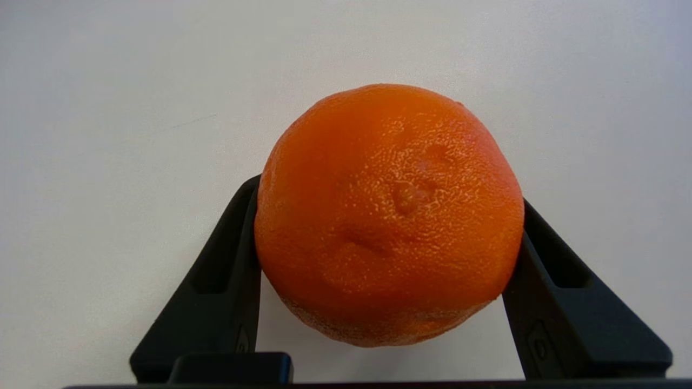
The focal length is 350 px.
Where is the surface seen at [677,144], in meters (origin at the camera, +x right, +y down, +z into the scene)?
(0.169, -0.028, 0.179)

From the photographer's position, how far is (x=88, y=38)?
5.25 inches

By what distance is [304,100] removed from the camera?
0.478ft

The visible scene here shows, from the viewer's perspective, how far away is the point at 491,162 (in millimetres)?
76

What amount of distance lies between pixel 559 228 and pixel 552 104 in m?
0.060

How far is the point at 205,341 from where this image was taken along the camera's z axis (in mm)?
65

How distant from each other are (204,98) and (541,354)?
14.0cm

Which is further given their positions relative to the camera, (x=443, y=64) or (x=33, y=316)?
(x=443, y=64)

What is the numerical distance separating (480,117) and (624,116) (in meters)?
0.081

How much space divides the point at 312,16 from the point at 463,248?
0.127 metres

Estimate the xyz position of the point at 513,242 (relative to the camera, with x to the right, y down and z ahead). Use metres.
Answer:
(0.036, 0.010, 0.078)

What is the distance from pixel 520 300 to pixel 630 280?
120 mm

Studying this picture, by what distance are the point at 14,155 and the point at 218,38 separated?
0.085 m

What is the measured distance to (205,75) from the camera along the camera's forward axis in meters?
0.140

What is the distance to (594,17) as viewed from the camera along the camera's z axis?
179mm

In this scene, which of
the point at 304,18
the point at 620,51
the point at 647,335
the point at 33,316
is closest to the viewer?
the point at 647,335

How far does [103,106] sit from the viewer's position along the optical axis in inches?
5.17

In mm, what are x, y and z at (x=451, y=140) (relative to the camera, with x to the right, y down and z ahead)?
(21, -12, 73)

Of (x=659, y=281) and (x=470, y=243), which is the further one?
(x=659, y=281)

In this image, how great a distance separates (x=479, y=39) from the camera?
16.5cm

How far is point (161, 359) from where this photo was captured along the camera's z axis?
6.2 centimetres

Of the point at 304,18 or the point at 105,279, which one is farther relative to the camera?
the point at 304,18

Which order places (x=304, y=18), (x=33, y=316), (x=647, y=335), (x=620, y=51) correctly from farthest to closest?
(x=620, y=51), (x=304, y=18), (x=33, y=316), (x=647, y=335)
